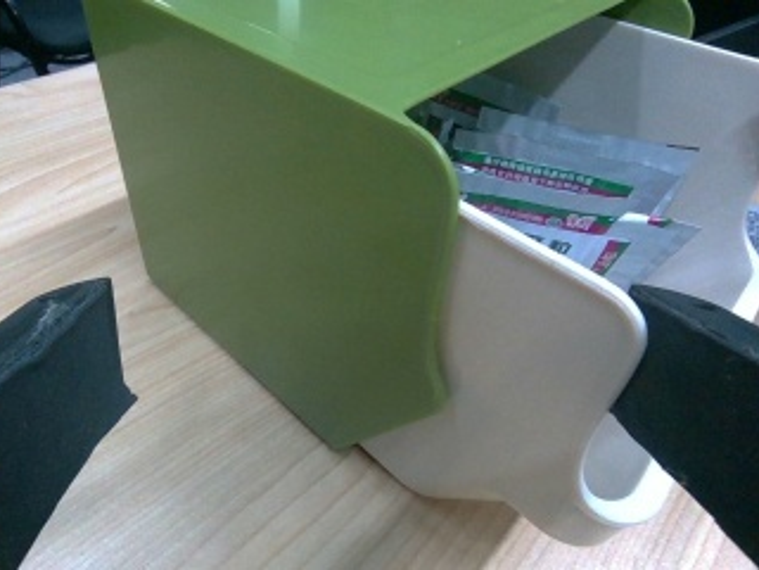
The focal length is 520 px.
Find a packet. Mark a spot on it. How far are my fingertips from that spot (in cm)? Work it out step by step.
Where the fingertips would meet: pixel (359, 319), depth ≈ 11.4 cm
Packet: pixel (515, 160), depth ≈ 16.8 cm
Forward = object depth − fingertip depth = 16.8 − 11.4 = 5.4 cm
Right of the fingertips ≈ 5.6 cm
Down from the fingertips ≈ -4.8 cm
Distance = √(forward² + right² + down²) = √(5.4² + 5.6² + (-4.8)²) = 9.1 cm
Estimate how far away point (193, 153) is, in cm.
15.2
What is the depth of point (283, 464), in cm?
18.1
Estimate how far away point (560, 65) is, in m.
0.188
